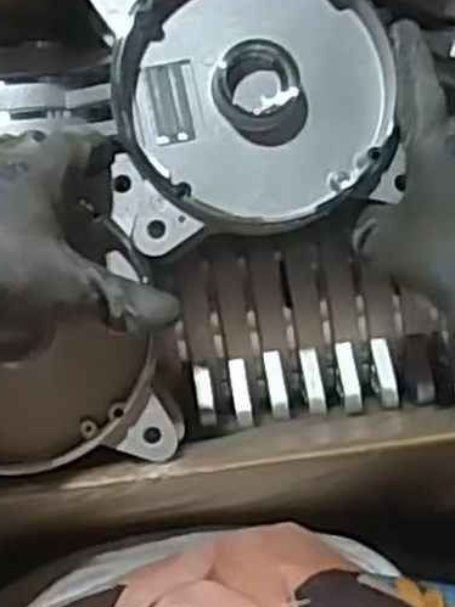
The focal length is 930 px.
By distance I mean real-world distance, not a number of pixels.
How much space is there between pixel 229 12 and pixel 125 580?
0.940 ft

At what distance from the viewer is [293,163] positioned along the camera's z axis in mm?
467

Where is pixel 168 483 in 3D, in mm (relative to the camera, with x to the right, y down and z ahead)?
(-29, 86, 451)

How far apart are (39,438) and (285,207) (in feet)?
0.543

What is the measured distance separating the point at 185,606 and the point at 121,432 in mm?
153

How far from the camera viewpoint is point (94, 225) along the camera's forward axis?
454mm

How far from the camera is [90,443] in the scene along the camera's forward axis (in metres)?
0.452

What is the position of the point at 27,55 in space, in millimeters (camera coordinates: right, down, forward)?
(-115, -143, 523)

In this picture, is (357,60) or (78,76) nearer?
(357,60)

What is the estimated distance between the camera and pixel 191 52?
18.33 inches

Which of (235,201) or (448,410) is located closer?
(235,201)

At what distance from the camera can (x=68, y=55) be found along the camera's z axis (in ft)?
1.741

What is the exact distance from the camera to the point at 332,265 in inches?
20.61

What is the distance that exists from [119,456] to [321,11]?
248 mm

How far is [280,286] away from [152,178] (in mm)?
111

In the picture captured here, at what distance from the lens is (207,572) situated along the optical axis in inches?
12.88

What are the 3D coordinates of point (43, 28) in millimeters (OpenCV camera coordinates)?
(-102, -153, 504)

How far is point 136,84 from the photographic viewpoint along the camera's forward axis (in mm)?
461

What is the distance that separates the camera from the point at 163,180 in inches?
17.60

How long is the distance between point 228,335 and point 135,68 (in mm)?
156

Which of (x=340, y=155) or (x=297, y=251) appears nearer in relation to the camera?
(x=340, y=155)
